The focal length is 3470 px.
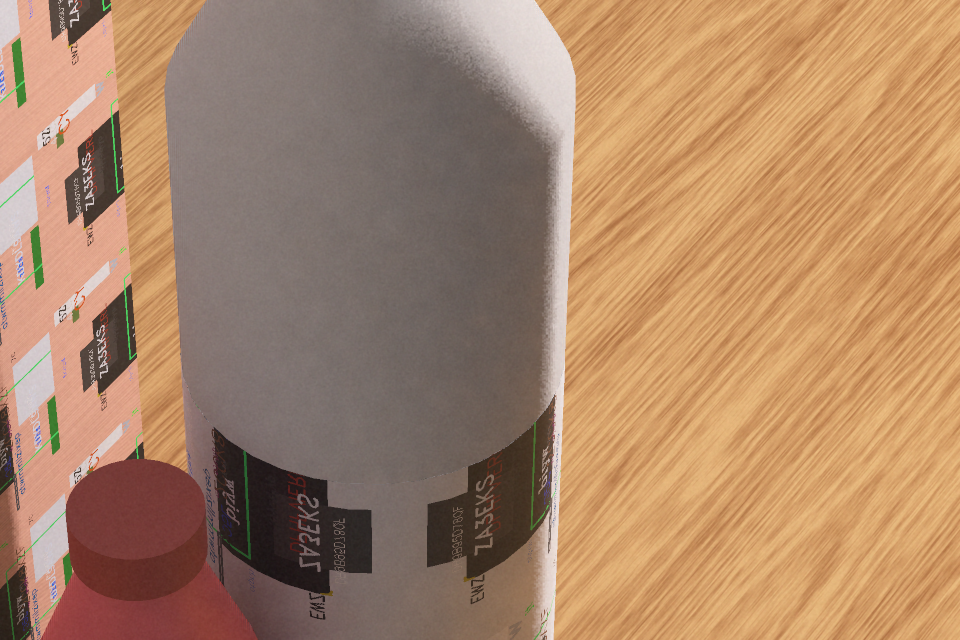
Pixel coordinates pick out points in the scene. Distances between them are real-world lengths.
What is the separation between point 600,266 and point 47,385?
22.6cm

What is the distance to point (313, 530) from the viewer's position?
775 millimetres

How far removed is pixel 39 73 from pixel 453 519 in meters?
0.148

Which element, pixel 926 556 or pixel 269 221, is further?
pixel 926 556

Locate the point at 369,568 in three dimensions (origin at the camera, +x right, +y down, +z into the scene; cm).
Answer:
(-2.5, 5.6, 78.1)

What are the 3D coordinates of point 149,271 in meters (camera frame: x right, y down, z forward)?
(-0.099, -0.015, 1.043)

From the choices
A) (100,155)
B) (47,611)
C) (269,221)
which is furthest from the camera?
(47,611)

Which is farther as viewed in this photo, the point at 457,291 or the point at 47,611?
the point at 47,611

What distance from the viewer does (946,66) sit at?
1120 millimetres

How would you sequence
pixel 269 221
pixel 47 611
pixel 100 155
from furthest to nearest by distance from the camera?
pixel 47 611 → pixel 100 155 → pixel 269 221

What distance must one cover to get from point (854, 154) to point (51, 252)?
12.78 inches

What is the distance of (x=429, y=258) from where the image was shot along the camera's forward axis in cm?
72.0

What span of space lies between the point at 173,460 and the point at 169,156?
25.2 centimetres

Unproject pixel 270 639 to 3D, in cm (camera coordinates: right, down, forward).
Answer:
(-4.9, 7.4, 80.7)

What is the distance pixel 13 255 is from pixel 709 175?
304 mm

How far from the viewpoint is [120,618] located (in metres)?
0.748

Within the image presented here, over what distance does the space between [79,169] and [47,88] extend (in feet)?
0.109

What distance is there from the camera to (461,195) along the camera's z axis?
712mm

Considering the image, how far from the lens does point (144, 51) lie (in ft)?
3.675

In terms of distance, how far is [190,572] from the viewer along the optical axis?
0.745 m

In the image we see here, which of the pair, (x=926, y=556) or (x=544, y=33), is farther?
(x=926, y=556)

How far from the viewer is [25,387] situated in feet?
2.847

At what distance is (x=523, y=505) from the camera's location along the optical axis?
79.1cm
